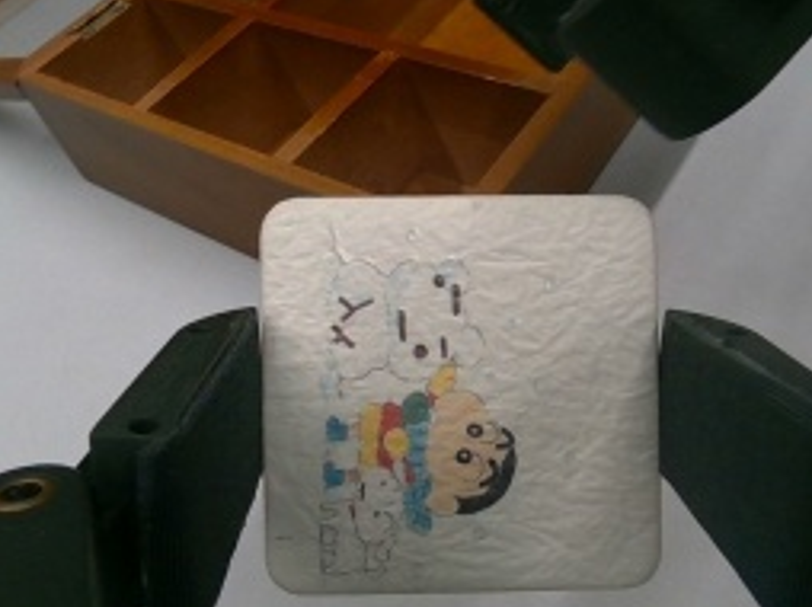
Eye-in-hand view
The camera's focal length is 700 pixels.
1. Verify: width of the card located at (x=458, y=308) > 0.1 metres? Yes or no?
no
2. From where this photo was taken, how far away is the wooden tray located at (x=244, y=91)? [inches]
10.2 inches
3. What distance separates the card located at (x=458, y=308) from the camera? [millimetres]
92 millimetres
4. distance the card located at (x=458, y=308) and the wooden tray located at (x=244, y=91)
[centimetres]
20.3 centimetres
